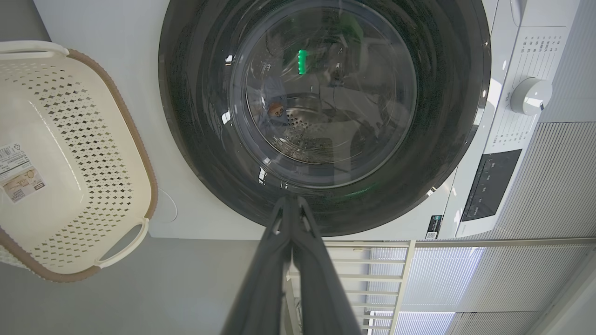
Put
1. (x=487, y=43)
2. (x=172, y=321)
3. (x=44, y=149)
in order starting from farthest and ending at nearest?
1. (x=172, y=321)
2. (x=44, y=149)
3. (x=487, y=43)

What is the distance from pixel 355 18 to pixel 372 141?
0.181m

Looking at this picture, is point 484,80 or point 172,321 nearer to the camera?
point 484,80

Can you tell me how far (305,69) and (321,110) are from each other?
0.070m

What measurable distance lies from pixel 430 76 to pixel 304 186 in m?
0.254

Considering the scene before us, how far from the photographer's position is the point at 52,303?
34.6 centimetres

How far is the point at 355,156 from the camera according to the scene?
15.26 inches

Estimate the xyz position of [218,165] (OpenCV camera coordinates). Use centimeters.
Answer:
(-13.1, 0.5, 38.0)

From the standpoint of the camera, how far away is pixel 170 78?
32.0cm

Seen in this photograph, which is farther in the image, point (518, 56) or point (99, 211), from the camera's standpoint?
point (99, 211)

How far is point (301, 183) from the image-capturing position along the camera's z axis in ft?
1.351

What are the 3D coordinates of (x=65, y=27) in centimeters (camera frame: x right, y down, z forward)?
(-36.3, -21.5, 33.1)

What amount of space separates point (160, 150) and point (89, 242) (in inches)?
7.08

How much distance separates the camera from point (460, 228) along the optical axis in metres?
0.423

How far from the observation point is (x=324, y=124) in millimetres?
385

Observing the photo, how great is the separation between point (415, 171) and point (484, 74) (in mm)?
156

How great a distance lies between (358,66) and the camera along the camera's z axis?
33.7 centimetres

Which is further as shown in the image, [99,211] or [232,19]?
[99,211]

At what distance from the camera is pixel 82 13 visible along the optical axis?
319 mm

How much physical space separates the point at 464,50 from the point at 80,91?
0.548 meters

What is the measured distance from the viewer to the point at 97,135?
379mm

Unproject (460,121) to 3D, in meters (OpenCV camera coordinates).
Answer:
(0.226, -0.058, 0.304)

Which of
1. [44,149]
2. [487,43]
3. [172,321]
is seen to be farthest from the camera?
[172,321]
